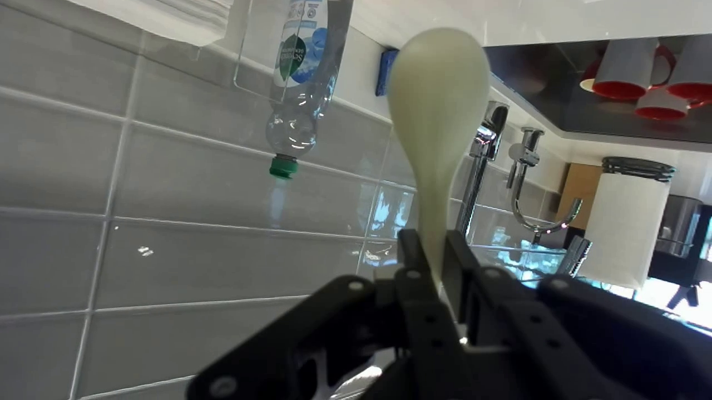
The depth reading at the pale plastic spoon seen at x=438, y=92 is 15.7 centimetres.
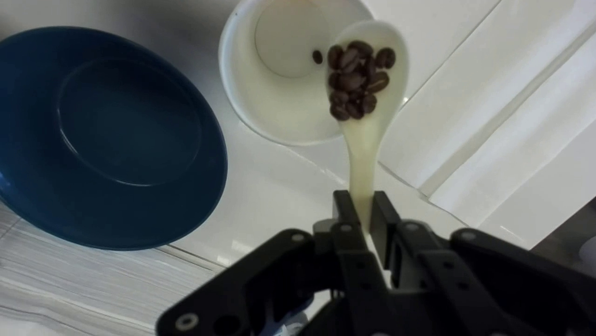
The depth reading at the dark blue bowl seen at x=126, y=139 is 31.0 centimetres.
